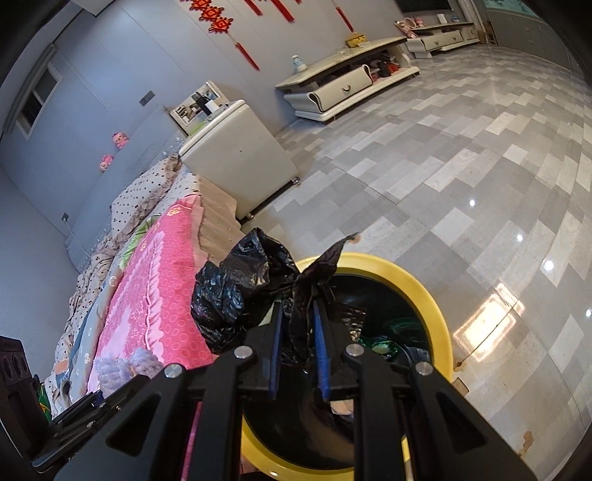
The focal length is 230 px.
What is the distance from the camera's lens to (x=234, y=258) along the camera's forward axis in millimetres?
130

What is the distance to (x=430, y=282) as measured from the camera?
614 millimetres

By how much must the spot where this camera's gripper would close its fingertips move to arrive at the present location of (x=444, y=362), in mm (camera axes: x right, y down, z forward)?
(125, 57, 17)

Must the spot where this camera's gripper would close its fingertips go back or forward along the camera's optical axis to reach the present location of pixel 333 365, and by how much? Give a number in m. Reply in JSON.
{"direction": "back", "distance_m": 0.057}

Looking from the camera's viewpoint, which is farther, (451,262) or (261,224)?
(261,224)

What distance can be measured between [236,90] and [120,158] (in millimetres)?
1297

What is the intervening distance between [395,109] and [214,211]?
4.694ft

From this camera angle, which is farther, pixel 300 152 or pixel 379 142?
pixel 300 152

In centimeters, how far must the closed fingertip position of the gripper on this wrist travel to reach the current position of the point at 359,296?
17.7

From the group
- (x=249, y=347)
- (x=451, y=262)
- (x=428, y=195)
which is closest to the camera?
(x=249, y=347)

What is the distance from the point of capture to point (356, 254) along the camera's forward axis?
256 mm

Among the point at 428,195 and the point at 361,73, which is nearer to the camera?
the point at 428,195

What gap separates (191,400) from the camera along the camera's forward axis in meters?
0.061

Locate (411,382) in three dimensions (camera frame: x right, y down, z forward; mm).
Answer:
(40, 45, 61)

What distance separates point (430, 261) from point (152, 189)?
1687 mm

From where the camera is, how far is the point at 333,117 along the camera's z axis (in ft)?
5.464

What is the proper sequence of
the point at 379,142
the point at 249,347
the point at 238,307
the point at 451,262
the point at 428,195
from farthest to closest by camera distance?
1. the point at 379,142
2. the point at 428,195
3. the point at 451,262
4. the point at 238,307
5. the point at 249,347

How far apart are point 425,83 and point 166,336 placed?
7.837ft

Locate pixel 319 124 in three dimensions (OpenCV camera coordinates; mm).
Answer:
(208, -1097, 1735)

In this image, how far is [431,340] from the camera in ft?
0.547

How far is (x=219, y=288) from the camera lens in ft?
0.404

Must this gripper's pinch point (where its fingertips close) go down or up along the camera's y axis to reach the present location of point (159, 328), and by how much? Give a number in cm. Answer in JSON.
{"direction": "down", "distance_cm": 9.4}

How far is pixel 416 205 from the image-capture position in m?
0.796

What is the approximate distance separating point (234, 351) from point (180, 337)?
293 millimetres

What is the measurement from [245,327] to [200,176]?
1.181 metres

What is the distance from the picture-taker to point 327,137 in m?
1.520

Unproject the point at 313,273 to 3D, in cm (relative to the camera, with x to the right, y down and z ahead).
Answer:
(0.9, 1.0, 10.9)
